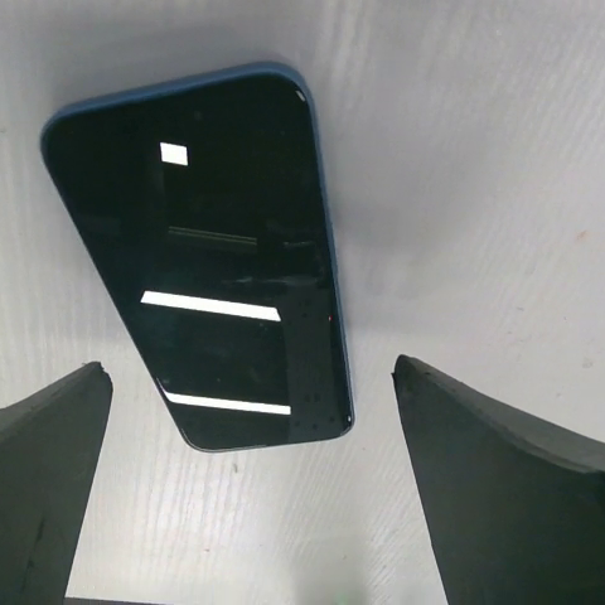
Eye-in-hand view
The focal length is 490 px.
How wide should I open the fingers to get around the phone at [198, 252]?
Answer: 7.2 centimeters.
